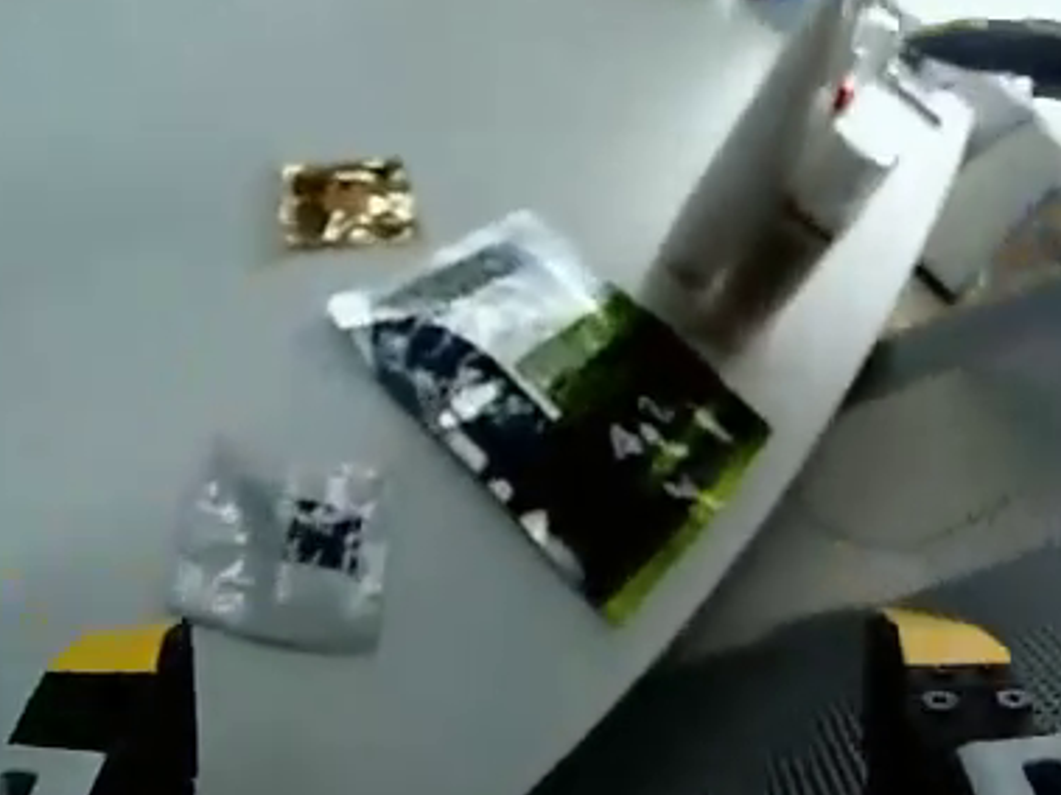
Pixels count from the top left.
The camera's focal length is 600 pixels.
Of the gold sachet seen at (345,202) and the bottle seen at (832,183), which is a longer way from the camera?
The gold sachet
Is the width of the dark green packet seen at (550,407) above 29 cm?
No
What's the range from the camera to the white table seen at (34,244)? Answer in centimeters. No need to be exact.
20 cm
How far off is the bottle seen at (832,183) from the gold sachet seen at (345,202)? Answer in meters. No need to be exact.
0.21 m
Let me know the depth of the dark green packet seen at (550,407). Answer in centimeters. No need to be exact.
22 cm
